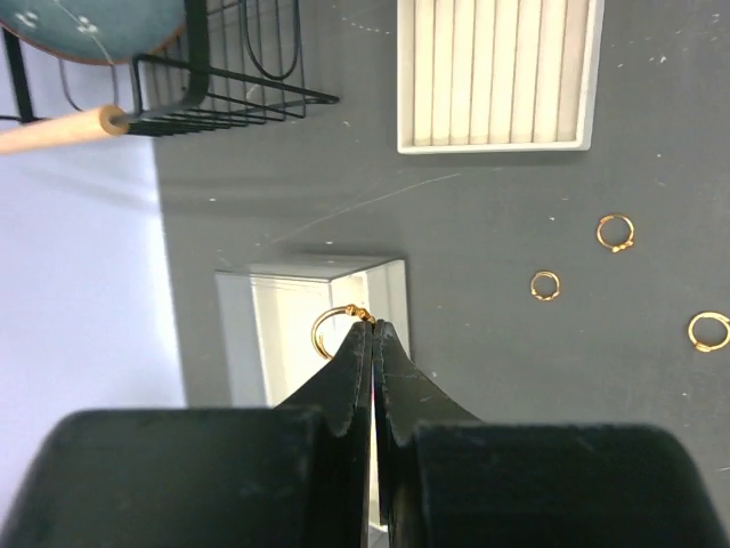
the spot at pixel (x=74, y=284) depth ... 55.6 centimeters
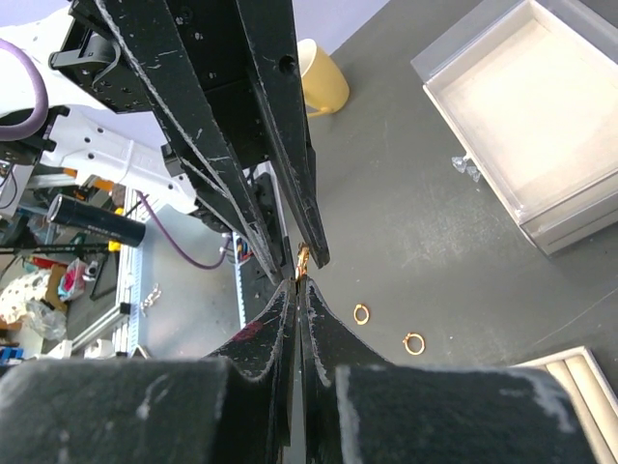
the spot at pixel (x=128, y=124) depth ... 80.7 centimeters
